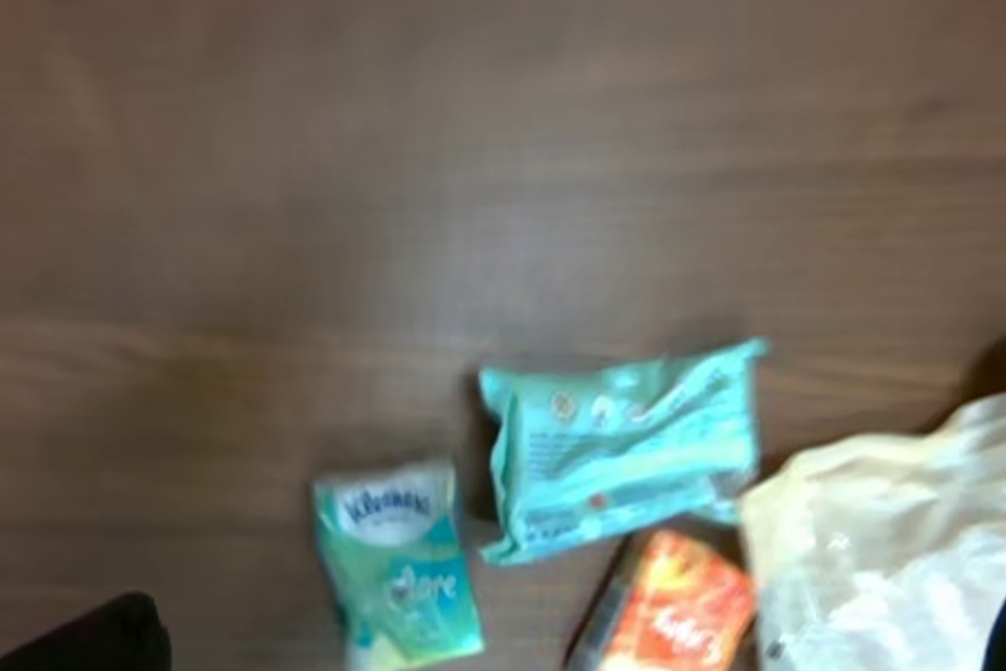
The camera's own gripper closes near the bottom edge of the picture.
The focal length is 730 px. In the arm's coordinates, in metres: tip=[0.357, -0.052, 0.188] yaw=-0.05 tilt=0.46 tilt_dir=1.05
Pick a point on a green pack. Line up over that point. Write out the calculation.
Green pack: at (387, 513)
Going straight down, the gripper lands at: (419, 443)
Gap right in the picture ≈ -0.014 m
Gap up in the picture ≈ -0.021 m
Picture right, in the arm's axes = (cos(yaw), sin(yaw)) = (cos(-0.05), sin(-0.05)) = (0.999, -0.050)
Picture up, in the arm's axes = (-sin(yaw), cos(yaw)) = (0.050, 0.999)
Move = gap right · picture right + gap up · picture up = -0.014 · (0.999, -0.050) + (-0.021) · (0.050, 0.999) = (-0.015, -0.020) m
Target = tip + move = (0.357, -0.052) + (-0.015, -0.020) = (0.342, -0.072) m
Length of the move = √((-0.015)² + (-0.020)²) = 0.025 m
Lined up before the move (within 0.02 m)? 0.025 ≥ 0.02, so no
